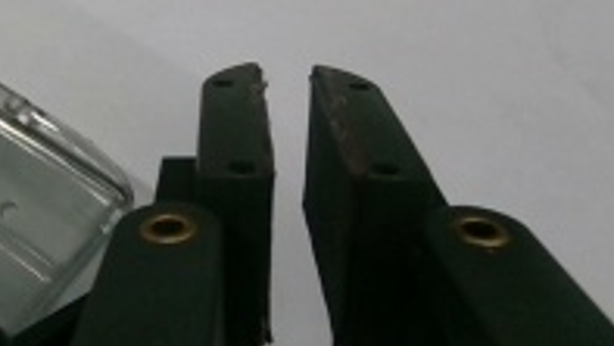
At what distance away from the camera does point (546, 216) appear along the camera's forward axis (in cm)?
19.1

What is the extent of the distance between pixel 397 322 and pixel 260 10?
150 mm

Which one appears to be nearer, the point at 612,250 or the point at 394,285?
the point at 394,285

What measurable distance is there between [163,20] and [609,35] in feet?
0.476

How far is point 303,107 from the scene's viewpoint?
0.196m

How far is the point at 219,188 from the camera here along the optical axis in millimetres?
75

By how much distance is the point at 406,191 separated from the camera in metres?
0.076

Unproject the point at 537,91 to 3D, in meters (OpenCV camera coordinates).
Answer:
(0.069, -0.025, 0.213)

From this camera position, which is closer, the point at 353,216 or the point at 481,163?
the point at 353,216

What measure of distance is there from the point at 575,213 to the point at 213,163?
142mm

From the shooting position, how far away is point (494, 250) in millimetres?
71

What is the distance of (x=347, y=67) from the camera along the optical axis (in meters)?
0.206

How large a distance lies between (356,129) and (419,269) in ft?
0.064

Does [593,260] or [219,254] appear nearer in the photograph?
[219,254]

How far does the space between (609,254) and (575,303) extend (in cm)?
13.5

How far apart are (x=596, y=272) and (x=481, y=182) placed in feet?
0.116

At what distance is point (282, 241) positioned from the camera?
17.4 cm

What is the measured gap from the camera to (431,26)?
220 mm

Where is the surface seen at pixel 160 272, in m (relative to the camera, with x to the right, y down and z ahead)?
(-0.014, 0.009, 0.063)

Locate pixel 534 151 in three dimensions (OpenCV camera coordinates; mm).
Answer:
(64, -7, 201)

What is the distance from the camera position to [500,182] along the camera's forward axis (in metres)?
0.194
